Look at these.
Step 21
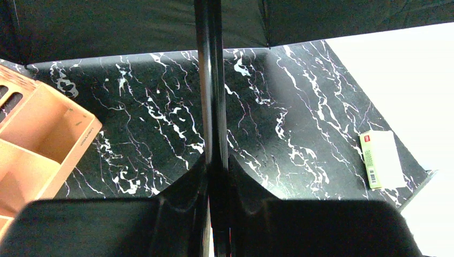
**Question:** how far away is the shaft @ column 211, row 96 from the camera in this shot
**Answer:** 9 centimetres.

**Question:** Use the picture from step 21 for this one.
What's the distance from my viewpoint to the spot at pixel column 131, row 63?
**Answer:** 43 centimetres.

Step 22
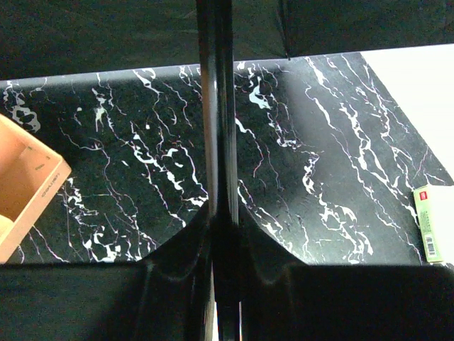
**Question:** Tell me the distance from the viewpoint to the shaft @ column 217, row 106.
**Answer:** 9 centimetres.

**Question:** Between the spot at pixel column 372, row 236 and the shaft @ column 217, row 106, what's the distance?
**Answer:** 44 centimetres.

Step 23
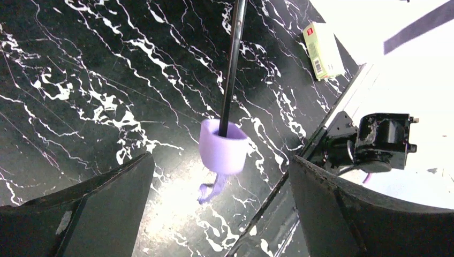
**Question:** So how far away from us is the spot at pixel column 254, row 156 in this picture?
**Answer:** 39 centimetres.

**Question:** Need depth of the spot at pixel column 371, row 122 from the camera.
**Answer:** 36 centimetres.

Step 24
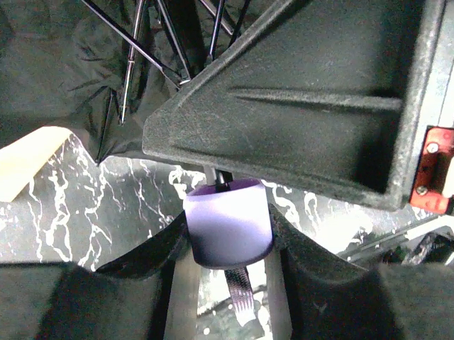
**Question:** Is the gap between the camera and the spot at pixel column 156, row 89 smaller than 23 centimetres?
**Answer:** No.

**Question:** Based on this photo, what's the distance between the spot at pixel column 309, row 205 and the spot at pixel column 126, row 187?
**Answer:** 30 centimetres.

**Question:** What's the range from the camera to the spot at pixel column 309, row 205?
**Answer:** 49 centimetres.

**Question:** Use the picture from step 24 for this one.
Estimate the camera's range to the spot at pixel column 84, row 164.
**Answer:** 51 centimetres.

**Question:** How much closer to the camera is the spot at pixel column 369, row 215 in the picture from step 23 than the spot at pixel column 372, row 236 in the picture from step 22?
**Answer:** 38 centimetres.

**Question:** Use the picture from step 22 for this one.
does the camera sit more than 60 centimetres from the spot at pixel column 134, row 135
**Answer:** No.

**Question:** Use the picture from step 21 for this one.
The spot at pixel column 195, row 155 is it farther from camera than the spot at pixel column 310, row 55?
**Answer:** No.

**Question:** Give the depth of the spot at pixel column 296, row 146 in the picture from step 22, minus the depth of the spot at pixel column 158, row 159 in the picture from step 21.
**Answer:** 8 centimetres.

